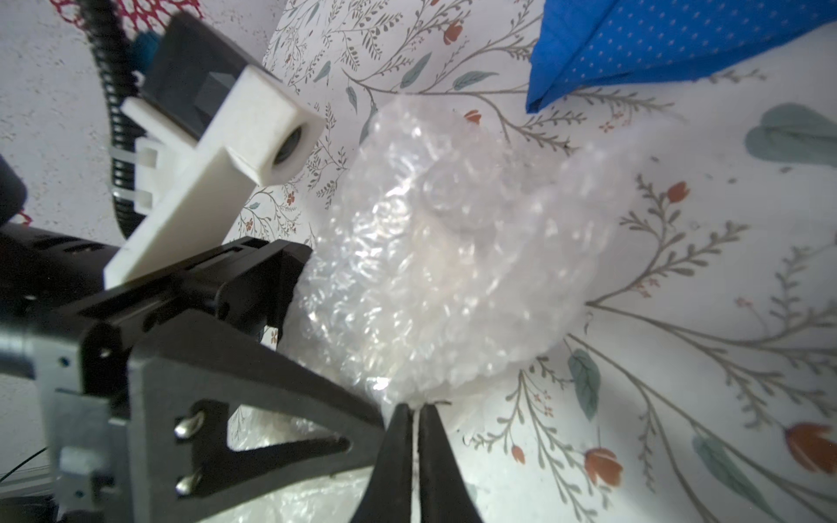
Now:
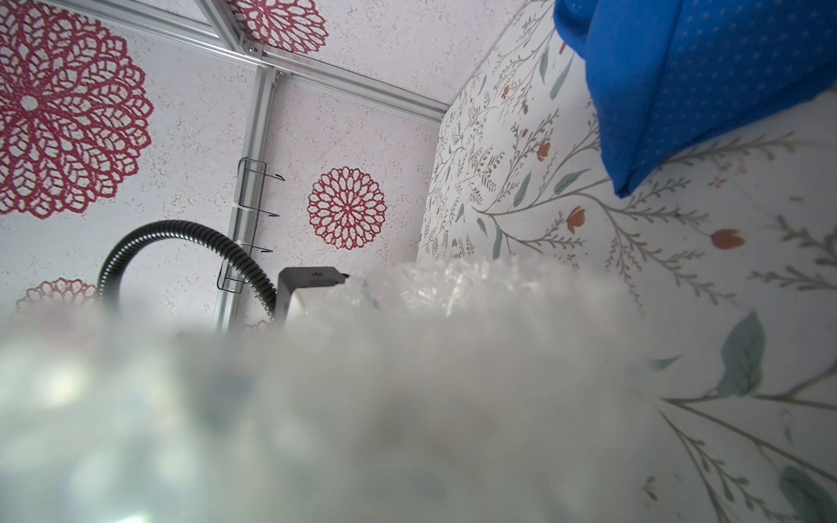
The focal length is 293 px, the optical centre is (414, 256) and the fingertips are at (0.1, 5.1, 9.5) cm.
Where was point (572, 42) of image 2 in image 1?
out of view
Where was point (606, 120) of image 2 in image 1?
[556, 14]
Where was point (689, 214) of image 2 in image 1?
[575, 148]
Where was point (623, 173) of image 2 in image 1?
[545, 84]
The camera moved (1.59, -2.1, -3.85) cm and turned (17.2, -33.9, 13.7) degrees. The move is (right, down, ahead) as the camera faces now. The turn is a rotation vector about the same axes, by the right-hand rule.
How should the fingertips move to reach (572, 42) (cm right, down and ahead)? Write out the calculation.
In image 1: out of view, so can't triangulate
Depth by eye ≈ 18.5 cm
Right of the camera ≈ 10.0 cm
Down from the camera ≈ -12.6 cm
Offset = (right, down, depth) - fingertips = (10.0, -12.6, 18.5) - (0.1, 5.1, 9.5) = (9.9, -17.7, 9.0) cm
Is that point where the fingertips would close? no
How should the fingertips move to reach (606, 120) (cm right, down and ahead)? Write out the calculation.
In image 1: (556, 14)
Lens distortion: small
Corrected for the turn = (556, 14) rotated by (-17.2, 33.9, -13.7) degrees = (718, 5)
Parallax in y = 5 - 120 = -115 px
Pixels from centre = 5 - 256 = -251 px
Depth = (focal length · move down - pixels from centre · move ahead) / parallax = (293 · (-2.1) - (-251) · (-3.85)) / (-115) = (-615.3 - 966.35) / (-115) = -1581.65 / (-115) = 13.8 cm
Right of the camera ≈ 9.1 cm
Down from the camera ≈ -5.9 cm
Offset = (right, down, depth) - fingertips = (9.1, -5.9, 13.8) - (0.1, 5.1, 9.5) = (9.0, -11.0, 4.3) cm
Is that point where the fingertips would close? no
